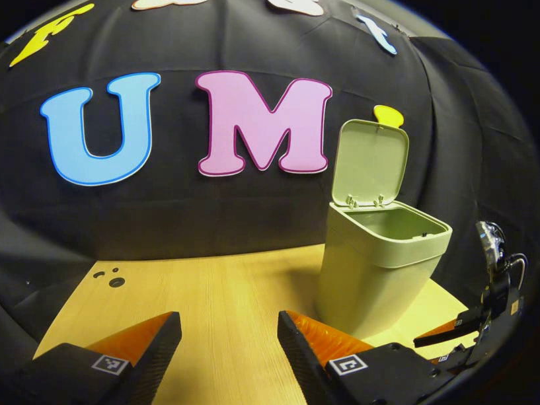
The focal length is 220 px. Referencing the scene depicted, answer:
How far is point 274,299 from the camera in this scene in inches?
18.55

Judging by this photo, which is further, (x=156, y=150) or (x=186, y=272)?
(x=186, y=272)

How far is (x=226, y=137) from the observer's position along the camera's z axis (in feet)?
1.517

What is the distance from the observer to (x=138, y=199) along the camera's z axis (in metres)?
0.453

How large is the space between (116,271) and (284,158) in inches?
24.50

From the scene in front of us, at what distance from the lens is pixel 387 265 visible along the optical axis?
0.252 metres

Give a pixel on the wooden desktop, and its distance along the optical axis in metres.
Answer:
(226, 294), 0.472 metres

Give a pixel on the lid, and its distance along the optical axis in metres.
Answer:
(370, 164), 0.397 metres

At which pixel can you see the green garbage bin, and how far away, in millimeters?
(379, 268), 261 millimeters

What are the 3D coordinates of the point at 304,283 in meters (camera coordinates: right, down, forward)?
(0.104, 0.249, 0.544)

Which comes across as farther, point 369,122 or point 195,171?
point 195,171

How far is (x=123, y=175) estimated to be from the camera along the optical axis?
402 millimetres

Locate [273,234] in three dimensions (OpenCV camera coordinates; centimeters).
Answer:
(1.4, 11.0, 64.7)

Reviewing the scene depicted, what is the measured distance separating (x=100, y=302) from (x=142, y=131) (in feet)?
1.635

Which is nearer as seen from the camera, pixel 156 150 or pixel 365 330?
pixel 365 330

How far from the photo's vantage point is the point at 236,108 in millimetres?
440

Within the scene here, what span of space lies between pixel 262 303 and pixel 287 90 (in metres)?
0.591

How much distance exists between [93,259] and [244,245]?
51.5 centimetres

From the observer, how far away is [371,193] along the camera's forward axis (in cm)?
42.3

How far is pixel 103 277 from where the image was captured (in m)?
0.445
